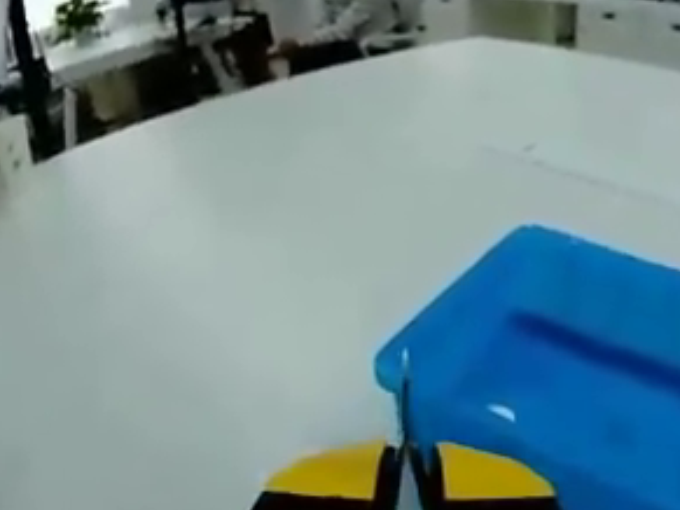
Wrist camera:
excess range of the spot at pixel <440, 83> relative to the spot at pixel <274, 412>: 45.8 cm
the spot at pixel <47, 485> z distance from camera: 18.5 cm
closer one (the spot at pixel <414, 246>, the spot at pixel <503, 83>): the spot at pixel <414, 246>
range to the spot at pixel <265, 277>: 31.2 cm
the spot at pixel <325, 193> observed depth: 40.3 cm
